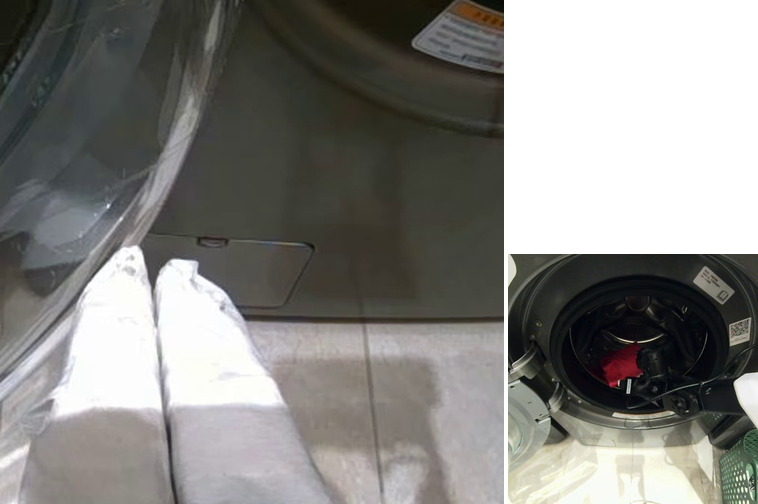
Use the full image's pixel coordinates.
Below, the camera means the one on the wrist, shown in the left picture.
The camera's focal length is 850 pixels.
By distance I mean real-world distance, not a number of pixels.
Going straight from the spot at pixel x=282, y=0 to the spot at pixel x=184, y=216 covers 20 cm.
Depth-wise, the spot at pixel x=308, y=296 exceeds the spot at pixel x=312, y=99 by 21 cm.
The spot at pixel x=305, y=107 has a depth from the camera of 56 cm.
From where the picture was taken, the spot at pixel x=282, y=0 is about 51 cm away.
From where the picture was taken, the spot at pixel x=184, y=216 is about 65 cm away.
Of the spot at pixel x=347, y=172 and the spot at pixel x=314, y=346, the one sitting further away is the spot at pixel x=314, y=346.
